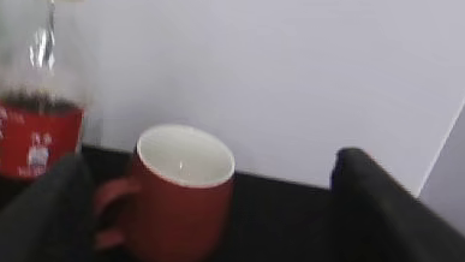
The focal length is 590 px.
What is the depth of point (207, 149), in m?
0.485
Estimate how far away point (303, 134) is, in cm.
60.0
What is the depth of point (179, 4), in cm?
53.0
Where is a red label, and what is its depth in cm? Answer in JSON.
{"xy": [19, 143], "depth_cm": 36.7}
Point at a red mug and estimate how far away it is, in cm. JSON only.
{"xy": [177, 185], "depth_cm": 40.5}
